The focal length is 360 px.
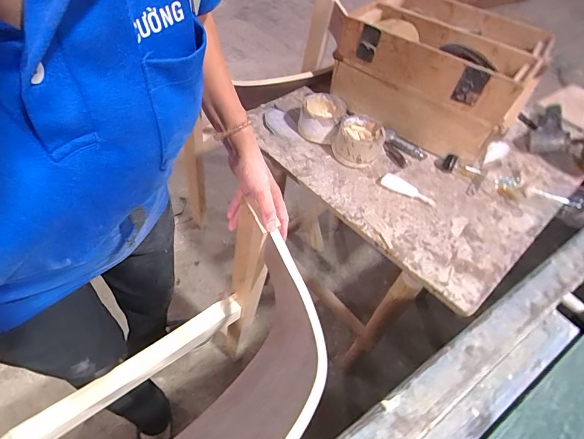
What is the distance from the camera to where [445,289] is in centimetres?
52.3

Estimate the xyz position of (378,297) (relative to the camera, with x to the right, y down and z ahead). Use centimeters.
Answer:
(28.4, 25.7, 124.8)

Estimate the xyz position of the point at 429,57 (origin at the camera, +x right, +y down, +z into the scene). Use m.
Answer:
(0.226, -0.269, 0.609)

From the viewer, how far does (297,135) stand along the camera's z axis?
0.692 metres

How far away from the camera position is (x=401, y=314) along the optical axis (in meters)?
1.286

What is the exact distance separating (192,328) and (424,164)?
53.2 centimetres

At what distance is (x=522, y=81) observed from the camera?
544 mm

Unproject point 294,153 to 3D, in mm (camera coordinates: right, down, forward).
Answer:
(3, -123, 663)

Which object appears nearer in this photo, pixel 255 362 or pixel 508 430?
pixel 508 430

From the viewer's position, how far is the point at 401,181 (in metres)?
0.630

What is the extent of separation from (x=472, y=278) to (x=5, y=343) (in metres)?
0.616

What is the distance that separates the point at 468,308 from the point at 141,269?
50.4cm

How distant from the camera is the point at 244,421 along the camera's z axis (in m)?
0.434

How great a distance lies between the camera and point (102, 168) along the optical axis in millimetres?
227

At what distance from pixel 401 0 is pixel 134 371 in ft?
2.941

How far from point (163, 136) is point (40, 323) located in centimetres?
36.6

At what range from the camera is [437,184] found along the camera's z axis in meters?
0.658

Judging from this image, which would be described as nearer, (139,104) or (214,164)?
(139,104)

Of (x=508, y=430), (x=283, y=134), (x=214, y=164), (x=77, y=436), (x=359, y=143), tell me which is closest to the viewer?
(x=508, y=430)

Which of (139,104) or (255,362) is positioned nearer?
(139,104)

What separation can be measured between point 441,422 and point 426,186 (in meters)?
0.373

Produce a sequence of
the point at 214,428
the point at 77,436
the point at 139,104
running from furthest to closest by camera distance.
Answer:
the point at 77,436 → the point at 214,428 → the point at 139,104

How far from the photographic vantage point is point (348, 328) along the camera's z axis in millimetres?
938
